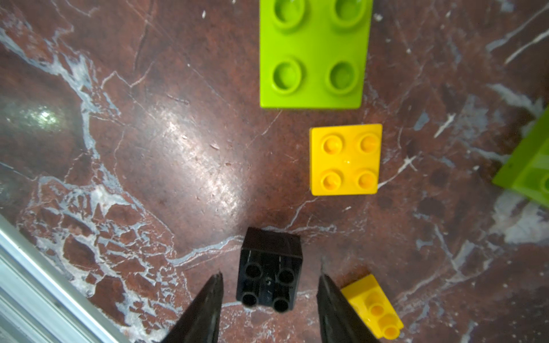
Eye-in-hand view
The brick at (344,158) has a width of 3.3 centimeters.
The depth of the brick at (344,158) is 9.3 centimeters.
